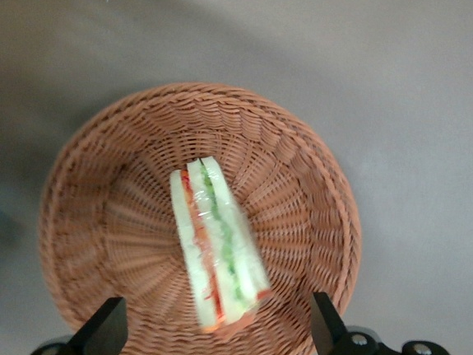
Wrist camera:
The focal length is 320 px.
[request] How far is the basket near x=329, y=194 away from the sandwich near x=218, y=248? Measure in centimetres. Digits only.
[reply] 10.8
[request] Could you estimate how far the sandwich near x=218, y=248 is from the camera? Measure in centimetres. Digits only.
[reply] 24.2
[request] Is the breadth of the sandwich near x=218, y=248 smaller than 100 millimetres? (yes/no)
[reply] Yes
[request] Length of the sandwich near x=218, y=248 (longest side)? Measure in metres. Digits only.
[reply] 0.150
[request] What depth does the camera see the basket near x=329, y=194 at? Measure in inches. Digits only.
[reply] 11.1
